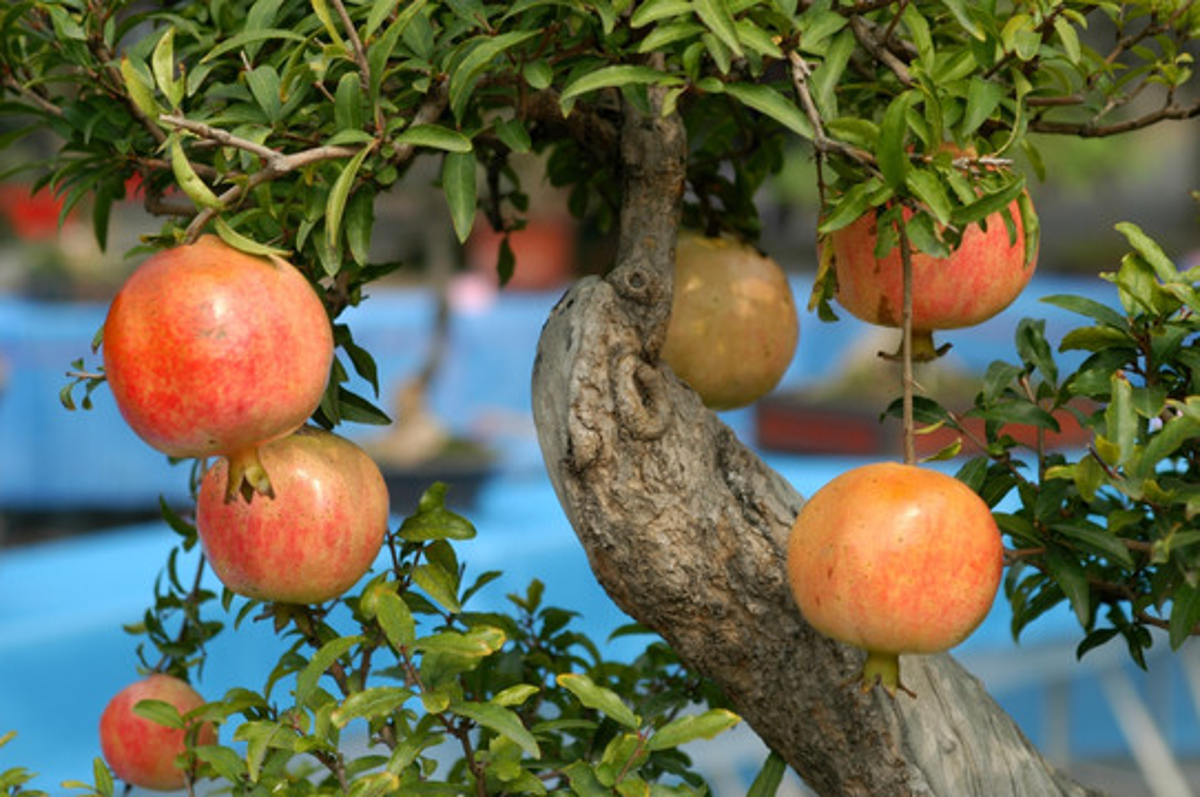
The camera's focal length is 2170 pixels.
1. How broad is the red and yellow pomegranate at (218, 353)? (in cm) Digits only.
6.7
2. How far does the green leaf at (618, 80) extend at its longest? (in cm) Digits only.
3.7
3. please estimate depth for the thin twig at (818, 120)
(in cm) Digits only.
68.9
